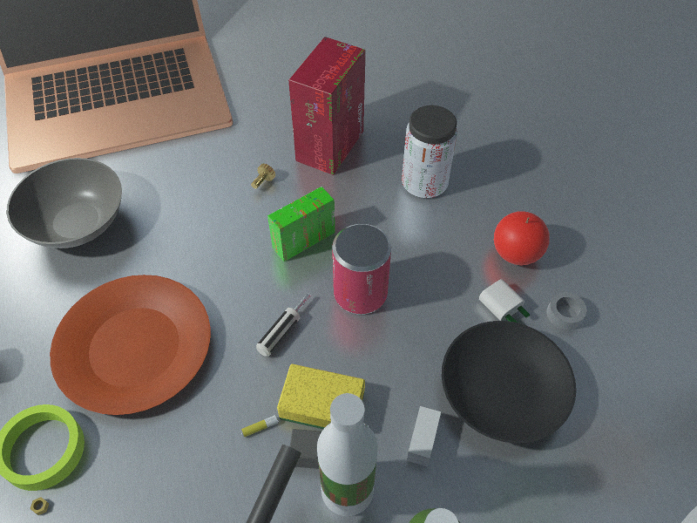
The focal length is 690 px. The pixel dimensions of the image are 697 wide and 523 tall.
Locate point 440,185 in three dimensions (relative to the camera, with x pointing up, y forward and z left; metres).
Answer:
(0.114, 1.021, -0.137)

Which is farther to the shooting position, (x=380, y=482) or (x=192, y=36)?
(x=192, y=36)

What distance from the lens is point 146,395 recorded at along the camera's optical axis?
2.768 feet

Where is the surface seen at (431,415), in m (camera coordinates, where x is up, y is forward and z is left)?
(-0.182, 0.811, -0.098)

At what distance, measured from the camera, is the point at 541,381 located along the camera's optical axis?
863 millimetres

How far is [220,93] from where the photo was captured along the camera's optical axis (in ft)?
3.809

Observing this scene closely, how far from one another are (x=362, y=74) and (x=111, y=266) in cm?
45.8

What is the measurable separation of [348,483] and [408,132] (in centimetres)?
50.3

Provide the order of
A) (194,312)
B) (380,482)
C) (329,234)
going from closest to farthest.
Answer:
(380,482) → (194,312) → (329,234)

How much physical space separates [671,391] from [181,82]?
0.895 m

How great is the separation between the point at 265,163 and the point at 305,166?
0.064 m

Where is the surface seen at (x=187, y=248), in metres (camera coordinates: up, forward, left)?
(0.018, 0.988, 0.232)

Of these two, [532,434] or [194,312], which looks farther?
[194,312]

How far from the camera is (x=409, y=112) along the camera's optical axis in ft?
3.783

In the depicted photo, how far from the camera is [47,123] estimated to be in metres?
1.119

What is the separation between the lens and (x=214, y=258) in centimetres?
97.8

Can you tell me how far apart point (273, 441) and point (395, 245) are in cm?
33.3

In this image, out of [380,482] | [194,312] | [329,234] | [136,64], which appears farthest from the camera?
[136,64]

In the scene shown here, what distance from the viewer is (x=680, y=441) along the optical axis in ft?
2.701

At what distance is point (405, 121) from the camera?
1140 mm

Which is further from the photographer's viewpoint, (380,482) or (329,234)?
(329,234)

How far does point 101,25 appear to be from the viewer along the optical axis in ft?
3.938

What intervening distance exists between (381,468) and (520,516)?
165 mm
